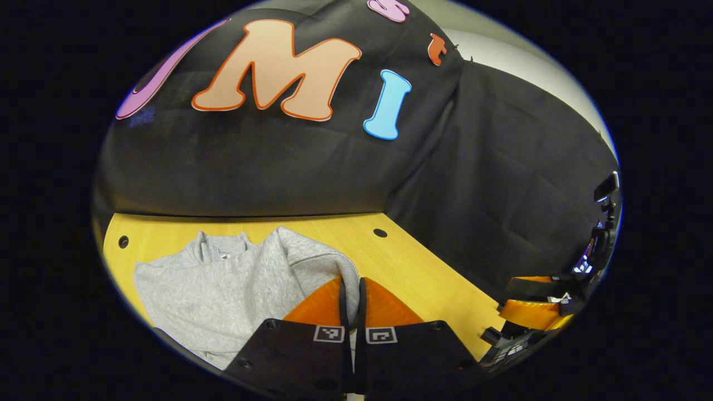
Say how far pixel x=235, y=311 is from the grey sweatshirt @ x=223, y=289.
Approximately 0.054 meters.
Locate the wooden table with one point.
x=423, y=273
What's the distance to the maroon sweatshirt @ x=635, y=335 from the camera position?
I don't see any maroon sweatshirt in this image.
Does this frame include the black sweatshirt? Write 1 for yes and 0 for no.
0
